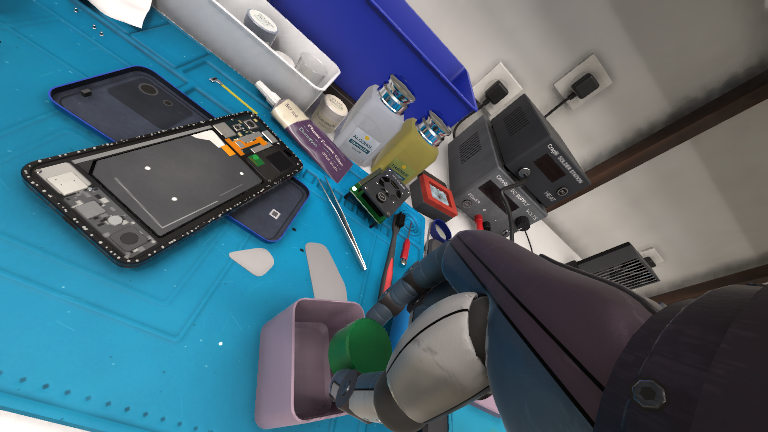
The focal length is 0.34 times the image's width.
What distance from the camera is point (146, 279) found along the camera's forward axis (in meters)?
0.161

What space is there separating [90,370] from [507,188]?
415mm

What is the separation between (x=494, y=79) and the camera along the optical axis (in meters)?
0.626

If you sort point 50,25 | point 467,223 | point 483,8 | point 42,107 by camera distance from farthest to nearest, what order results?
point 483,8
point 467,223
point 50,25
point 42,107

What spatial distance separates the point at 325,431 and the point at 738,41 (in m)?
0.913

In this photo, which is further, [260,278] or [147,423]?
[260,278]

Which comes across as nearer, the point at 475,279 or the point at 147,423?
the point at 475,279

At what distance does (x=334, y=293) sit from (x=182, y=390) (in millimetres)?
113

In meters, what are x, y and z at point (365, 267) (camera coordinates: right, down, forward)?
(-0.017, 0.049, 0.268)

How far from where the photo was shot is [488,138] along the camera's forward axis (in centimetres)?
49.7

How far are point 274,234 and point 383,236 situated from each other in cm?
12.5

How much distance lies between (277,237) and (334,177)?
0.109 m

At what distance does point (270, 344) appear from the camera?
6.60 inches

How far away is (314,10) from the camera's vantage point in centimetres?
34.0

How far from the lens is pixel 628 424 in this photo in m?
0.034

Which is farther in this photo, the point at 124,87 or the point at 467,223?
the point at 467,223

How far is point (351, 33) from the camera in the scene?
350 mm

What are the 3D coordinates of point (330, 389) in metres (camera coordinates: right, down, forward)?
(-0.023, 0.076, 0.124)

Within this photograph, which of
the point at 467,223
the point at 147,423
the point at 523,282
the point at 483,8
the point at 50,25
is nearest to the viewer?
the point at 523,282

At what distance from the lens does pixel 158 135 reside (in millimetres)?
196

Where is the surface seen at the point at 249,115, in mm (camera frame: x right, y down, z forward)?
(-124, -93, 262)

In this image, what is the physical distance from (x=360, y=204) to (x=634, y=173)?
0.799 m

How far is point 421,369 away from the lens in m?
0.075
